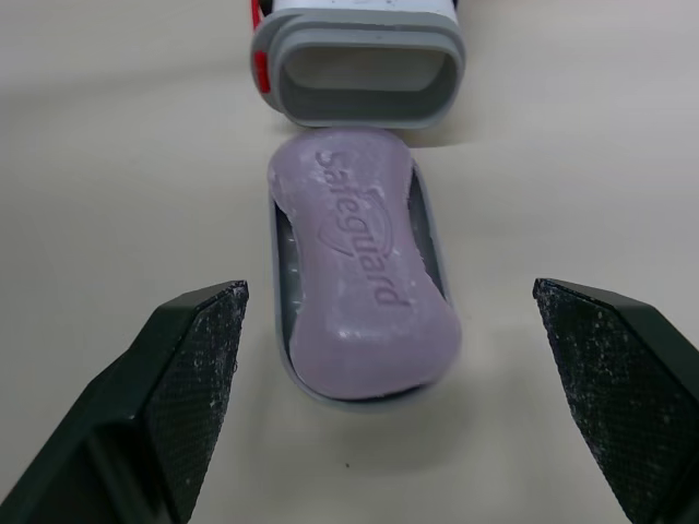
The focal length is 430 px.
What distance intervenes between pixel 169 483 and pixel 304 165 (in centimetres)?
9.2

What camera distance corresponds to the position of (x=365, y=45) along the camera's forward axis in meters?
0.13

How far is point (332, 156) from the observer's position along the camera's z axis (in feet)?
0.43

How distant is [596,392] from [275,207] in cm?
10.5

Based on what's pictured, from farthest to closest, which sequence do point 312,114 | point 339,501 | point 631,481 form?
point 312,114, point 339,501, point 631,481

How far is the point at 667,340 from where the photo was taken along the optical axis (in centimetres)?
6.7

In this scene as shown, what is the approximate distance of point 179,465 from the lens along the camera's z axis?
0.07 m

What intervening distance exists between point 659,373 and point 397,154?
9.5 cm

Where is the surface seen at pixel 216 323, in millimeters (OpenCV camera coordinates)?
(-26, 12, 82)

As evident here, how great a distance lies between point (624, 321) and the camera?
0.07 m

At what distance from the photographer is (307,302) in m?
0.11

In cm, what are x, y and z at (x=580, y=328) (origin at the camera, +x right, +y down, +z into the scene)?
(4.5, 1.3, 8.3)

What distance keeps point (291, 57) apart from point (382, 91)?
0.120 feet

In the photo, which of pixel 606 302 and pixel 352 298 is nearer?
pixel 606 302

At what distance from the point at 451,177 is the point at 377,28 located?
0.182ft

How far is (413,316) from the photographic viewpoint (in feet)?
0.34

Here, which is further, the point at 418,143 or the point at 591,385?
the point at 418,143

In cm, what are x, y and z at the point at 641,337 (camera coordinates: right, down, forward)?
(4.6, 1.2, 6.7)

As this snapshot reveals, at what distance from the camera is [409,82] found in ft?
0.50

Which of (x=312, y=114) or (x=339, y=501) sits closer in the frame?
(x=339, y=501)

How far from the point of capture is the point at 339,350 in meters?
0.10

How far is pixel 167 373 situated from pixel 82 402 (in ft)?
0.04

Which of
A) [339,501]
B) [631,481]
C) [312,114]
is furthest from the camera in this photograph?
[312,114]
